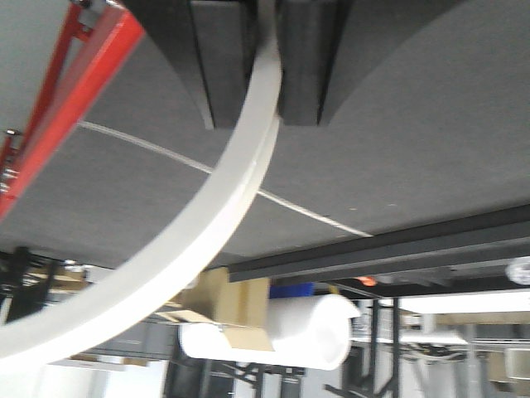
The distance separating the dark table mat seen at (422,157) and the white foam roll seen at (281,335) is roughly 1324mm.
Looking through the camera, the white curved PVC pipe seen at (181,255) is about 93mm away.
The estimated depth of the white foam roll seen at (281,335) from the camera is 1912mm.
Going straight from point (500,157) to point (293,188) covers 432mm.
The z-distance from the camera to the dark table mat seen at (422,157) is 796mm.
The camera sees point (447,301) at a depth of 2460mm.
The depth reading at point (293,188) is 981mm.
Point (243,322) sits 1756mm from the camera.
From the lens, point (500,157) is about 778mm away.
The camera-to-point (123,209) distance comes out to 1218mm.
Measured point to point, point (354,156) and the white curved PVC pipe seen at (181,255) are 755mm apart.
